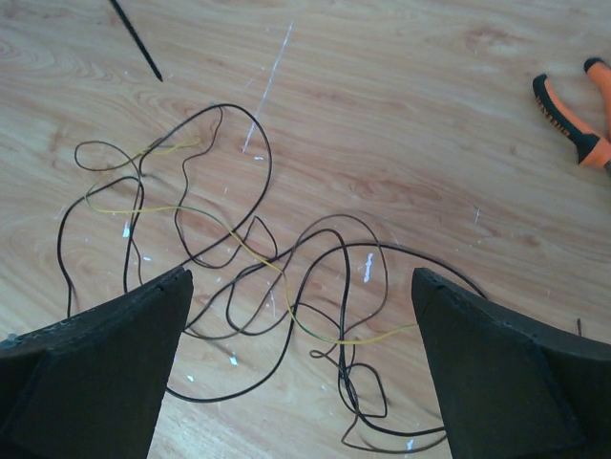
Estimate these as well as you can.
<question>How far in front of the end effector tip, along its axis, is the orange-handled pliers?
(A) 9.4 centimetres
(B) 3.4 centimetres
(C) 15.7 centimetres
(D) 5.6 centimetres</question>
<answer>C</answer>
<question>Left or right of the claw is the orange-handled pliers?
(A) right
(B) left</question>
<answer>A</answer>
